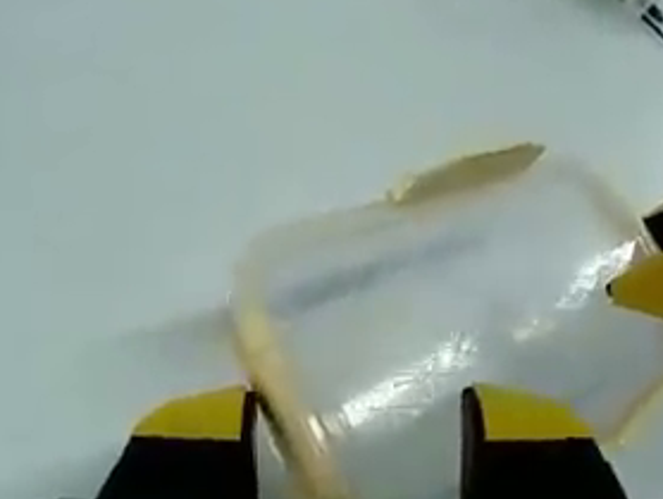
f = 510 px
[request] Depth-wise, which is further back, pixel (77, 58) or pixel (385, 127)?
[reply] Pixel (385, 127)
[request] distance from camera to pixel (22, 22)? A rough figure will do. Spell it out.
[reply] Twenty-three centimetres
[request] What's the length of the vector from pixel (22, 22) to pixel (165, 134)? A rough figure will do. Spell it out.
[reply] Twelve centimetres
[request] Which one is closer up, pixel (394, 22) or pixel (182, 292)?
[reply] Pixel (182, 292)
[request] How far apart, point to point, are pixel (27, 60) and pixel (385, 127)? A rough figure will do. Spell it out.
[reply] Twenty centimetres
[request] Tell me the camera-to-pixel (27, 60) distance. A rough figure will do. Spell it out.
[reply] Twenty-two centimetres
